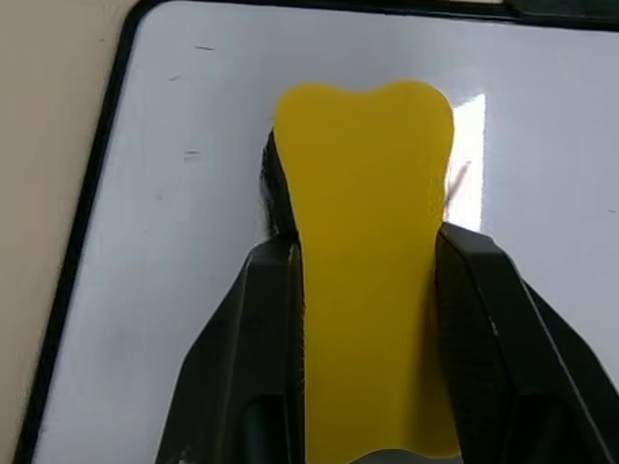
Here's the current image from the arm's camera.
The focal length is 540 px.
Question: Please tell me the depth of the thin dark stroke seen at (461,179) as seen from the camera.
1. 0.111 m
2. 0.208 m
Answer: 1. 0.111 m

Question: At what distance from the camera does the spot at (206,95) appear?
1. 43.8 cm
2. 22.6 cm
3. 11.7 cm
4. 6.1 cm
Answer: 3. 11.7 cm

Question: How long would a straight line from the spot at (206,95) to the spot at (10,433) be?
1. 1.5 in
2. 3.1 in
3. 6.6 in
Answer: 2. 3.1 in

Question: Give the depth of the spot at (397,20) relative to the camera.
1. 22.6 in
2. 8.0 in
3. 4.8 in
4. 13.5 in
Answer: 3. 4.8 in

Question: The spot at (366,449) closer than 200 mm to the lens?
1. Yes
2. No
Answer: 1. Yes

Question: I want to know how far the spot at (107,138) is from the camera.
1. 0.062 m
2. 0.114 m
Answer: 2. 0.114 m

